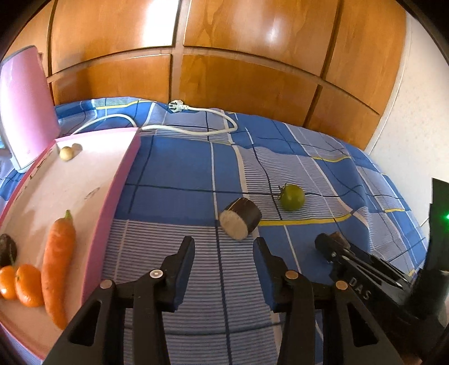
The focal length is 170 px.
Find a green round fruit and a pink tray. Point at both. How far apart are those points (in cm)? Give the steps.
Green round fruit: at (292, 197), depth ≈ 19.3 cm
Pink tray: at (101, 223), depth ≈ 11.7 cm
Offset across the image ≈ 18.5 cm
Depth offset = 19.3 - 11.7 = 7.6 cm
Straight-line distance = √(offset across the image² + depth offset²) = √(18.5² + 7.6²) = 20.0 cm
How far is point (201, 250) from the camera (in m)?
0.151
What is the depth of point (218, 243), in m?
0.160
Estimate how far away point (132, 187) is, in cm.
18.6
